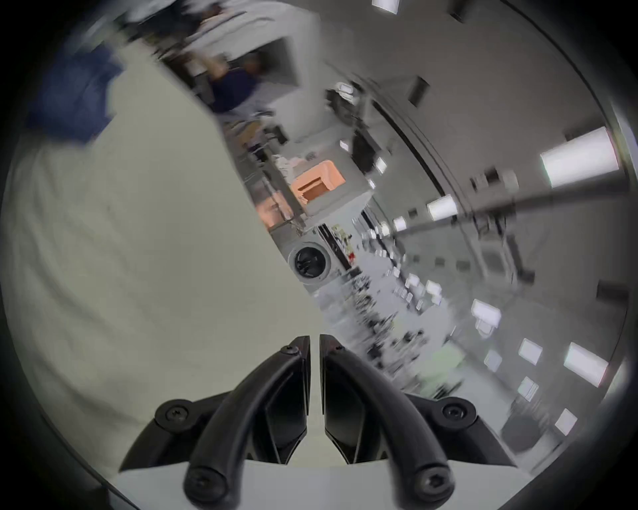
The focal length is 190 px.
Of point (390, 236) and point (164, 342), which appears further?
point (390, 236)

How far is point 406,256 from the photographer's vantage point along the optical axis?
853.2cm

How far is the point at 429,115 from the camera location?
3942 mm

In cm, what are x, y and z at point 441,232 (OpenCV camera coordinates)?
(530.3, -100.1, 705.9)

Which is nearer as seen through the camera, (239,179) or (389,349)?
(239,179)

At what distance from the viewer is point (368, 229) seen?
8.727m

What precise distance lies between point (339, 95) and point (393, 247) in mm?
6873

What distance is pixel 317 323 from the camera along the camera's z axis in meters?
0.816

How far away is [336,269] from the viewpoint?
2.007m

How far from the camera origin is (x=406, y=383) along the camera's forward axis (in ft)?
13.879

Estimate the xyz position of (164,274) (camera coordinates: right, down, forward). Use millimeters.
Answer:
(-263, 33, 252)

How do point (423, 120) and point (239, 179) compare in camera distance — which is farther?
point (423, 120)

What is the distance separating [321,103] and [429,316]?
8459 millimetres

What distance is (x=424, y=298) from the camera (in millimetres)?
8109

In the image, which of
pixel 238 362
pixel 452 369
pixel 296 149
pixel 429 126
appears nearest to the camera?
pixel 238 362

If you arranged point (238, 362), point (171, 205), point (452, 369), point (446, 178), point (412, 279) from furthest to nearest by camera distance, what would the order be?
point (412, 279), point (446, 178), point (452, 369), point (171, 205), point (238, 362)

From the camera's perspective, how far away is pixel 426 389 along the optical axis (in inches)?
132.42

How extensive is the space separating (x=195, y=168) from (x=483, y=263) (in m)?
4.509

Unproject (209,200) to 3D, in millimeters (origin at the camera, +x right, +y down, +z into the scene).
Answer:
(-352, -177, 524)

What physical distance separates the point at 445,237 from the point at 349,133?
578.8 centimetres

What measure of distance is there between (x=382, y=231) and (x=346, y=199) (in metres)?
2.970

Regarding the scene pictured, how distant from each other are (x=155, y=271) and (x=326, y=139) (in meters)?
7.060

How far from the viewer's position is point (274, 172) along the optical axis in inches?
77.15
